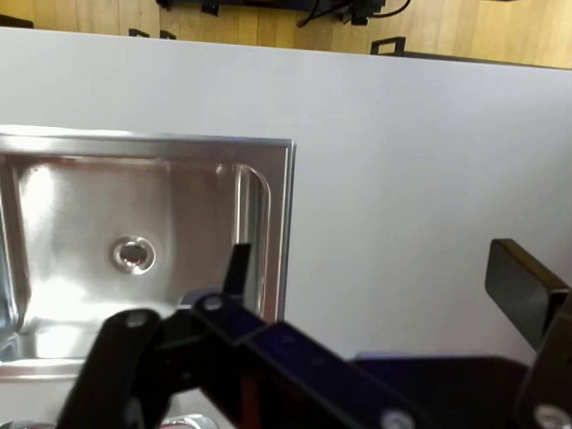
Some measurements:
**Any idea how far the point at x=67, y=319 is from the point at x=70, y=56 in cm?**
Approx. 42.2 centimeters

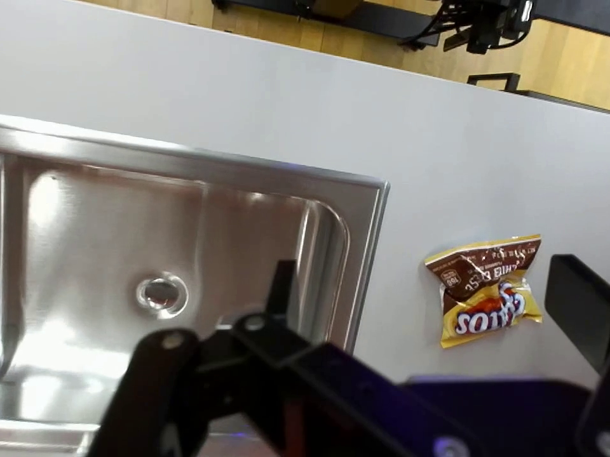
**Any idea how far the point at x=514, y=214 is from the point at x=311, y=284 in cm?**
Approx. 25.5 centimeters

